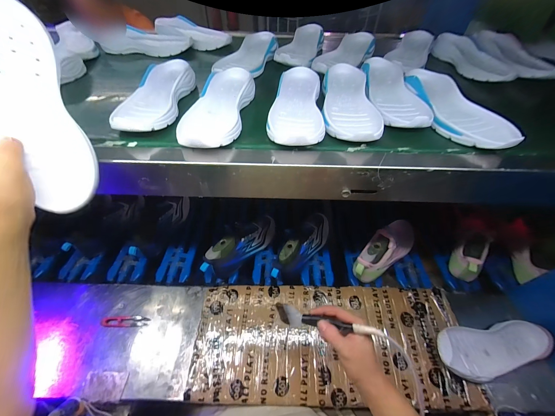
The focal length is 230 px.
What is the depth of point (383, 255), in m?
0.617
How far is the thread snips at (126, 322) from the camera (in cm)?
56.1
